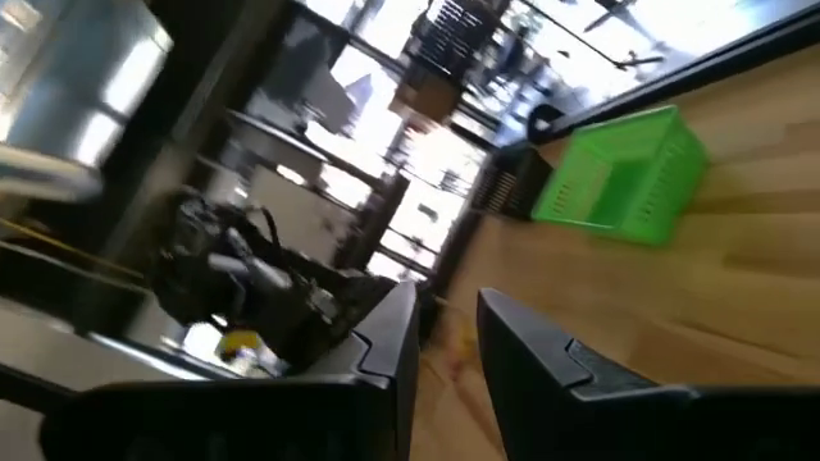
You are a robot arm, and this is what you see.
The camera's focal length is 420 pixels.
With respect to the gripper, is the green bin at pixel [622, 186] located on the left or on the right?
right
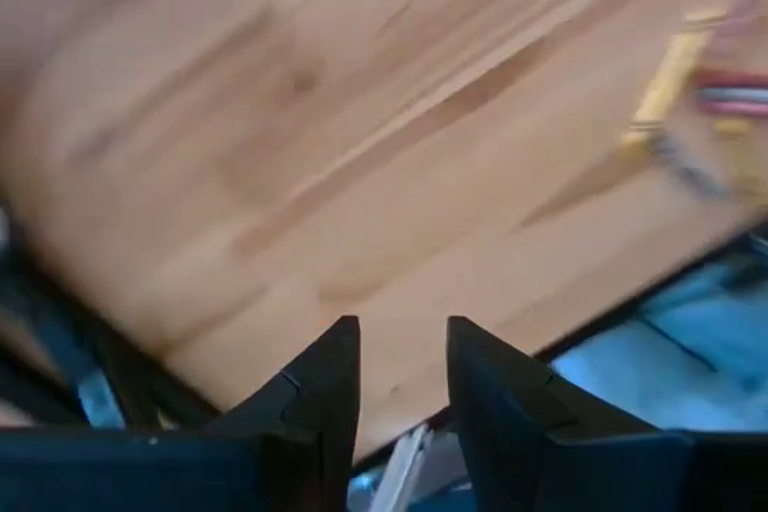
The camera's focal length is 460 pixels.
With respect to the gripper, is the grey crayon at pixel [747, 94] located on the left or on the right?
right
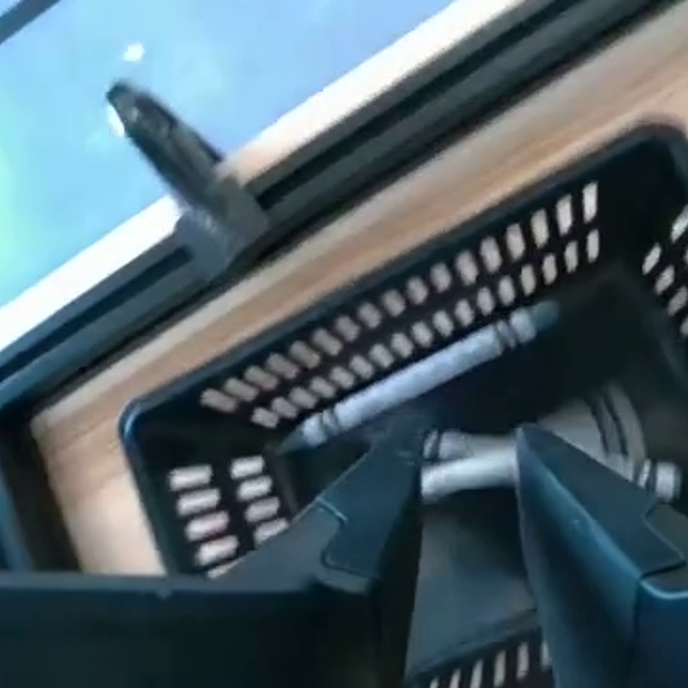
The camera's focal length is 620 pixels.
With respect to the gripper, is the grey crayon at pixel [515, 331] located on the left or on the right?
right
